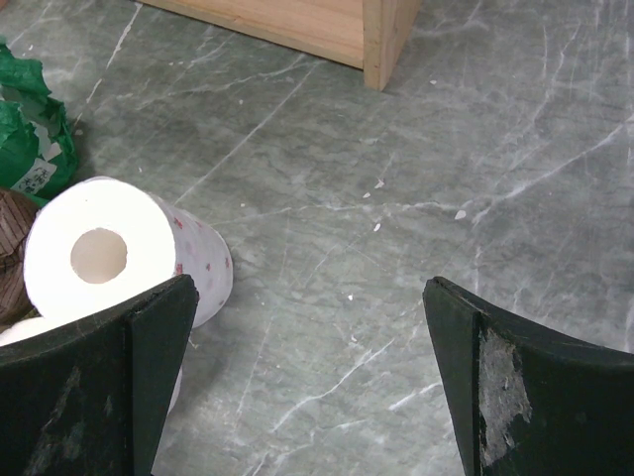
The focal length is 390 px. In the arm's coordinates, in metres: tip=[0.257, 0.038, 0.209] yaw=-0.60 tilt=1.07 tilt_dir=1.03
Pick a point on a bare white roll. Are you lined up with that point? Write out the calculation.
Bare white roll: pixel (106, 242)
Where the gripper would land if lowered vertically: (348, 296)
Gap right in the image ~ -0.154 m
Gap up in the image ~ 0.032 m
Image right, in the arm's axes = (cos(yaw), sin(yaw)) = (cos(-0.60), sin(-0.60)) = (0.825, -0.565)
Image up, in the arm's axes = (-sin(yaw), cos(yaw)) = (0.565, 0.825)
Move = gap right * image right + gap up * image up = -0.154 * (0.825, -0.565) + 0.032 * (0.565, 0.825) = (-0.109, 0.113) m
New position = tip + move = (0.257, 0.038) + (-0.109, 0.113) = (0.148, 0.151) m
Length of the move = sqrt((-0.109)**2 + 0.113**2) = 0.157 m
Lined up (within 0.02 m)? 0.157 >= 0.02, so no
